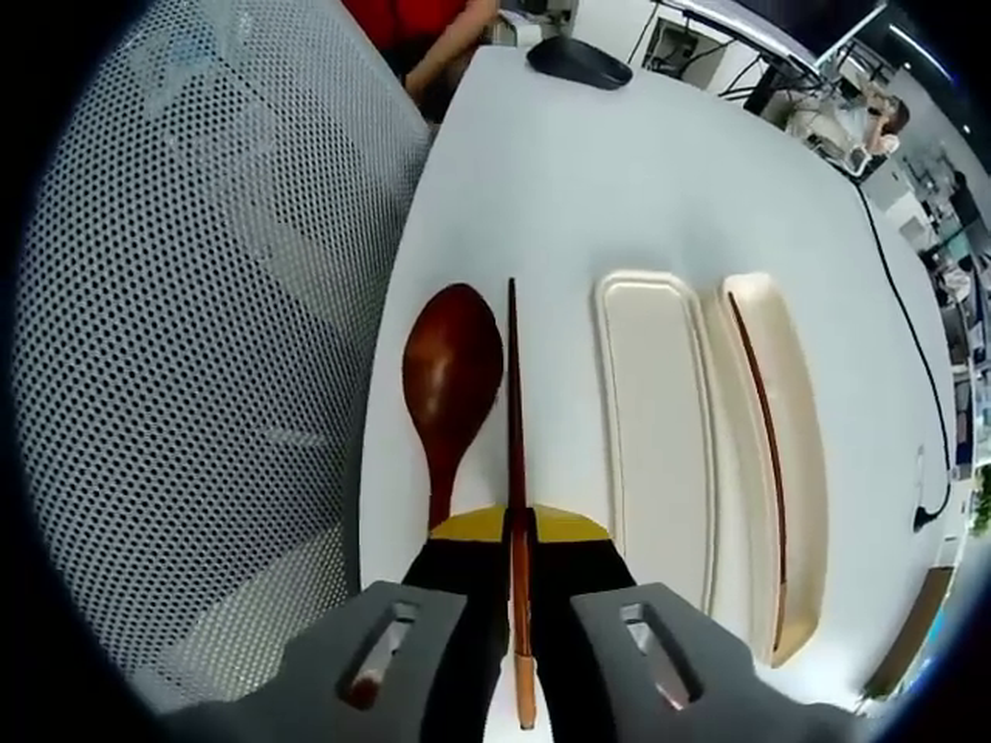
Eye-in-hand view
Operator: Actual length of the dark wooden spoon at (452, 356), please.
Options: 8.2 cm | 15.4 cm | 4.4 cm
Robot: 8.2 cm
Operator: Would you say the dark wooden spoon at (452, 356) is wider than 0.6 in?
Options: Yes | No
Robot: Yes
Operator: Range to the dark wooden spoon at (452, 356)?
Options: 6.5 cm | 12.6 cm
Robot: 12.6 cm
